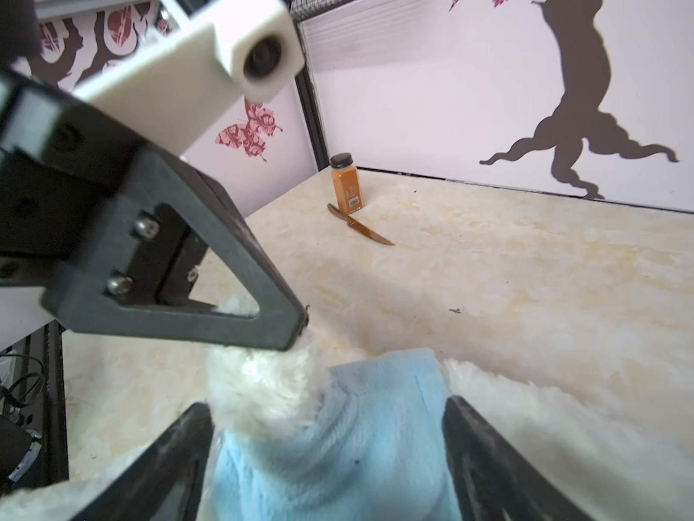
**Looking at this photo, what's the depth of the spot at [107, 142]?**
3.4 inches.

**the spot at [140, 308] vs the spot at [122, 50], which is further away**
The spot at [122, 50].

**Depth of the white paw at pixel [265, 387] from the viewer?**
4.0 inches.

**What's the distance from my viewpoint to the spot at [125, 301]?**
3.9 inches.

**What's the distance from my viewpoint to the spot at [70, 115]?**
2.9 inches.

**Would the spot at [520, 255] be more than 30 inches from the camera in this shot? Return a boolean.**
False

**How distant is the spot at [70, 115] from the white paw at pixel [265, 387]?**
3.8 inches.

